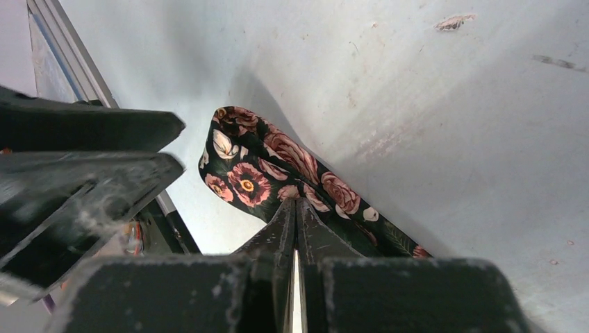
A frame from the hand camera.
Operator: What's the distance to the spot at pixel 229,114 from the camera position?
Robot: roughly 15.4 cm
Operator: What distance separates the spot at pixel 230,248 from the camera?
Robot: roughly 22.7 cm
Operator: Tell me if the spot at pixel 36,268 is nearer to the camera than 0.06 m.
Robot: nope
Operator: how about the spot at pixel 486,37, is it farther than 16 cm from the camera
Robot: nope
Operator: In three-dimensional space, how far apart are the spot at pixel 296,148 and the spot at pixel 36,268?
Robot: roughly 12.5 cm
